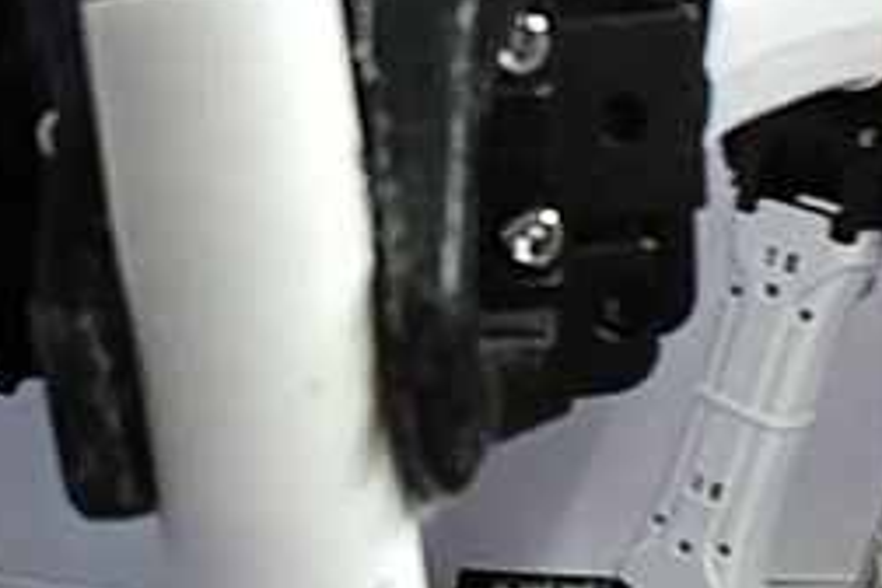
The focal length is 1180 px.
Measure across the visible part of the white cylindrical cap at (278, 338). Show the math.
True span ≈ 1.4 cm
Endpoints: (141, 360), (373, 324)
Apparent span = √((373 − 141)² + (360 − 324)²) = 235 px
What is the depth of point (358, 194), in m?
0.068
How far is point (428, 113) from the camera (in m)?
0.085
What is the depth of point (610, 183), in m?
0.146
